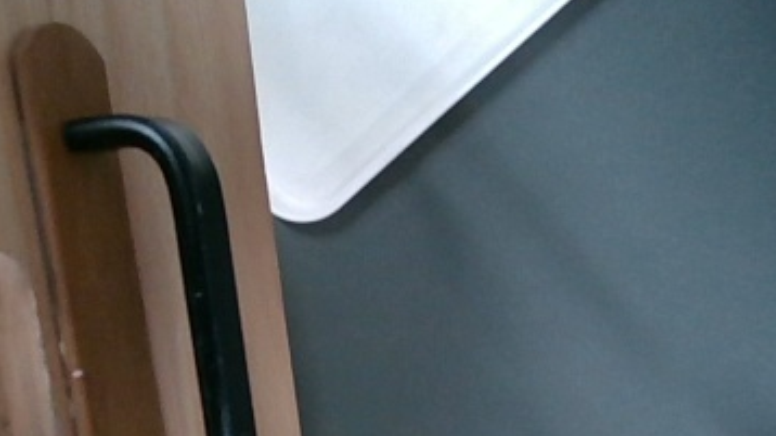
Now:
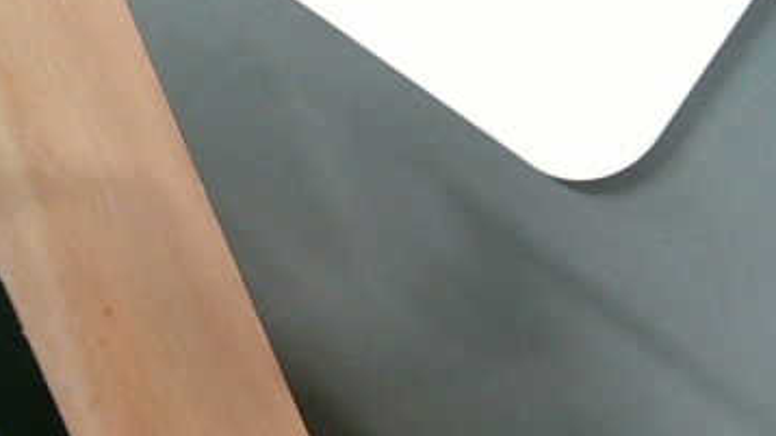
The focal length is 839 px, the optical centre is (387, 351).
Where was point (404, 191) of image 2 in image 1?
hidden
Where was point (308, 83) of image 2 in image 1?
hidden
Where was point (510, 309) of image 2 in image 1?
hidden
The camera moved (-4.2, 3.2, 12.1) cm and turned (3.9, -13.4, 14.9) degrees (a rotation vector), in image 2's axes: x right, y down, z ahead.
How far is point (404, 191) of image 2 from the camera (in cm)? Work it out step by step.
Same point in image 1: hidden, so can't triangulate
Depth by eye ≈ 38.2 cm
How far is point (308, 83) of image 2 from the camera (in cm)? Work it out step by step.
Same point in image 1: hidden, so can't triangulate
Depth by eye ≈ 39.0 cm
